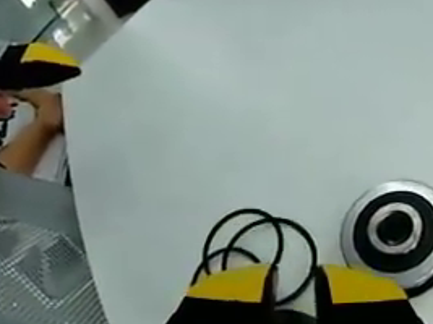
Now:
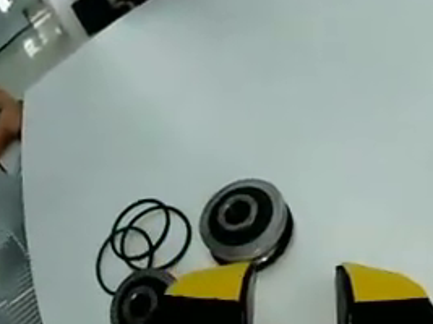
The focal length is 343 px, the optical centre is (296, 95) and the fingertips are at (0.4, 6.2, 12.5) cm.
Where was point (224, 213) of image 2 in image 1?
[376, 228]
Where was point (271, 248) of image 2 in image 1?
[431, 272]
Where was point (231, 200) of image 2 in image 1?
[383, 210]
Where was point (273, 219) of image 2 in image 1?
out of view
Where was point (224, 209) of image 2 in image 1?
[376, 224]
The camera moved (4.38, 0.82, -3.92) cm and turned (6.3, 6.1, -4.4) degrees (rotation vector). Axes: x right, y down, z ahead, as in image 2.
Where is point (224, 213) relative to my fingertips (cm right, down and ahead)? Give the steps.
Match in image 1: (376, 228)
Lens distortion: large, but it mostly cancels out here
With the camera's turn undone = (376, 228) rotated by (-6.3, -6.1, 4.4) degrees = (329, 275)
Parallax in x = 329 - 224 = 105 px
Pixels from centre = 329 - 296 = 33 px
Depth = (focal length × move right - pixels from centre × move ahead) / parallax = (343 × 4.38 - 33 × (-3.92)) / 105 = (1502.34 - (-129.36)) / 105 = 1631.7 / 105 = 15.5 cm
Right of the camera ≈ -3.4 cm
Down from the camera ≈ 5.6 cm
Offset = (right, down, depth) - fingertips = (-3.4, 5.6, 15.5) - (0.4, 6.2, 12.5) = (-3.8, -0.6, 3.0) cm
Would the fingertips close on that exact spot? no
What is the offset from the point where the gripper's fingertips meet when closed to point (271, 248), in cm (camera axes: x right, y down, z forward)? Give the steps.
Match in image 1: (431, 272)
Lens distortion: too large to triangulate
Depth by eye ≈ 13.3 cm
Right of the camera ≈ -1.1 cm
Down from the camera ≈ 6.4 cm
Offset = (right, down, depth) - fingertips = (-1.1, 6.4, 13.3) - (0.4, 6.2, 12.5) = (-1.5, 0.2, 0.8) cm
Would the fingertips close on that exact spot? maybe
